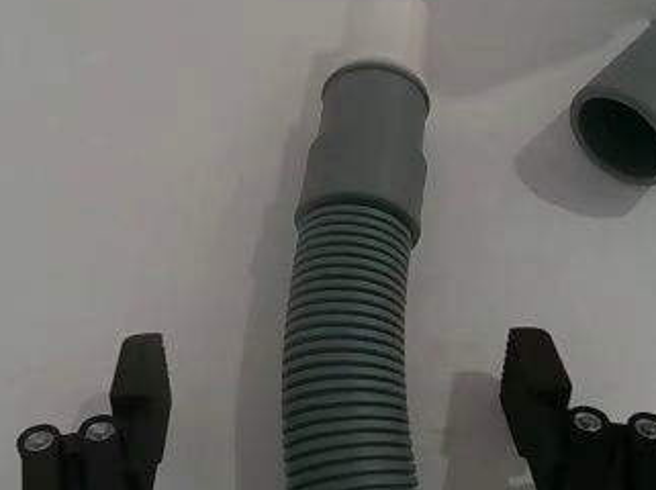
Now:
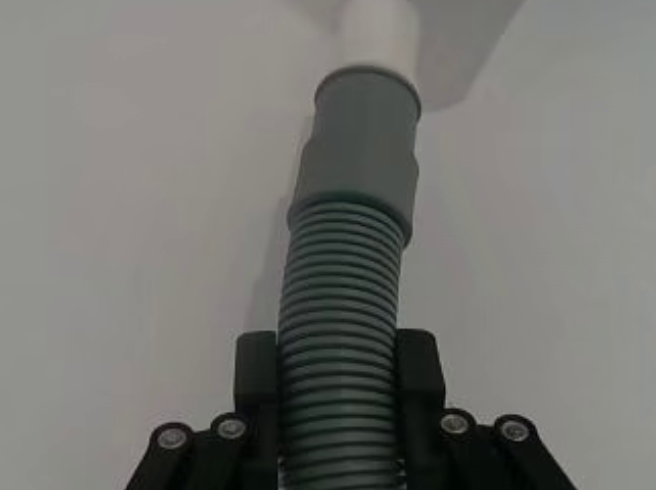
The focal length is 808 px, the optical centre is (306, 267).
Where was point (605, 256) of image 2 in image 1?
out of view
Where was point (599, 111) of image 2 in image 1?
out of view
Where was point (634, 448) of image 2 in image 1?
out of view
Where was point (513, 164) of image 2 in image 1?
out of view
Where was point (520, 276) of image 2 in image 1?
out of view
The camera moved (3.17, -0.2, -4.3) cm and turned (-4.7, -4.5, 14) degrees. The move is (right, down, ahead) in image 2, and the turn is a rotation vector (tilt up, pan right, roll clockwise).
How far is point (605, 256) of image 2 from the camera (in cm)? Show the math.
Same point in image 1: out of view, so can't triangulate
Depth by eye ≈ 17.7 cm
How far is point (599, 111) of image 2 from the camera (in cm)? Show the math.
Same point in image 1: out of view, so can't triangulate
Depth by eye ≈ 19.5 cm
